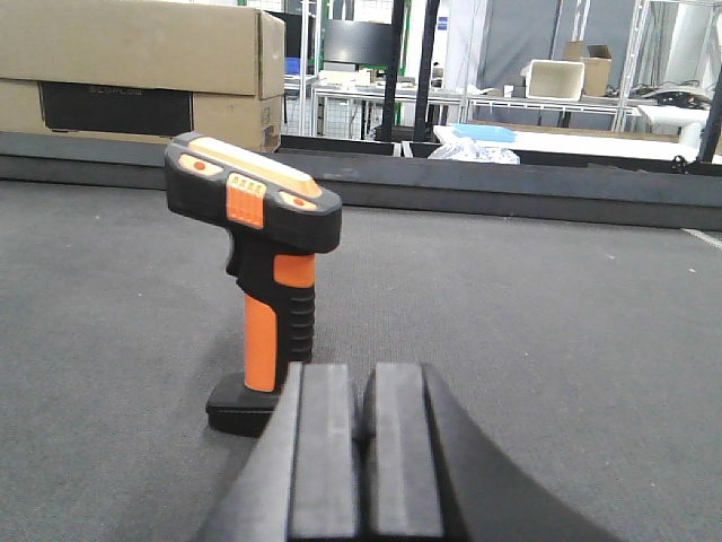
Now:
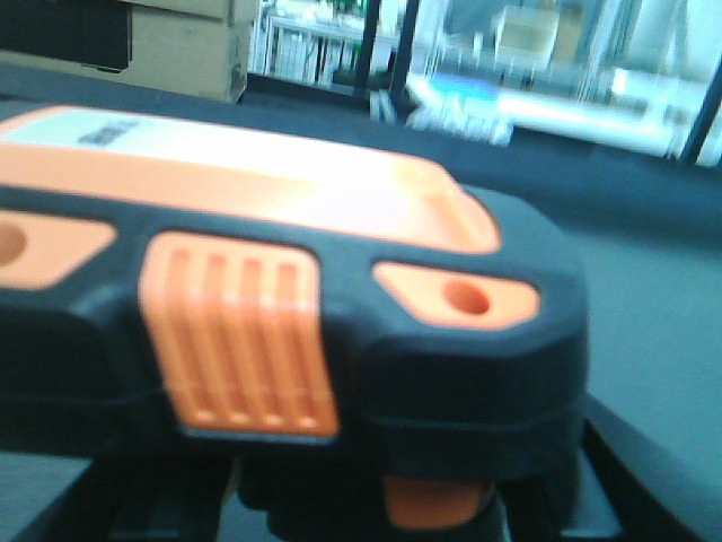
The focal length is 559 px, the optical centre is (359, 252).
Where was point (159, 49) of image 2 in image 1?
[212, 120]
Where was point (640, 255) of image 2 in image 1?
[587, 238]
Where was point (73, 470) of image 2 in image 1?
[168, 325]
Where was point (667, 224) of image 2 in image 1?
[616, 214]
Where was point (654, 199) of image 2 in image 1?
[601, 194]
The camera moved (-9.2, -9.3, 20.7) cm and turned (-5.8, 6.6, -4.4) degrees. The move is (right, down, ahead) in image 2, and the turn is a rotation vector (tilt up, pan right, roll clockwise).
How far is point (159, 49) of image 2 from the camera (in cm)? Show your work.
In image 1: (212, 120)
Lens distortion: small
Corrected for the turn = (212, 120) rotated by (5.8, -6.6, 4.4) degrees = (149, 38)
Shift in y = 38 − 49 = -11 px
Pixels from centre = 38 − 252 = -214 px
Depth = (focal length × move down − pixels from centre × move ahead) ÷ shift = (559 × (-9.3) − (-214) × 20.7) ÷ (-11) = (-5198.7 − (-4429.8)) ÷ (-11) = -768.9 ÷ (-11) = 69.9 cm
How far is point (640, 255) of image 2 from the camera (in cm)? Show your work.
In image 1: (587, 238)
Lens distortion: small
Corrected for the turn = (587, 238) rotated by (5.8, -6.6, 4.4) degrees = (519, 197)
Shift in x = 519 − 640 = -121 px
Pixels from centre = 519 − 359 = 160 px
Depth = (focal length × move right − pixels from centre × move ahead) ÷ shift = (559 × (-9.2) − 160 × 20.7) ÷ (-121) = (-5142.8 − 3312) ÷ (-121) = -8454.8 ÷ (-121) = 69.9 cm
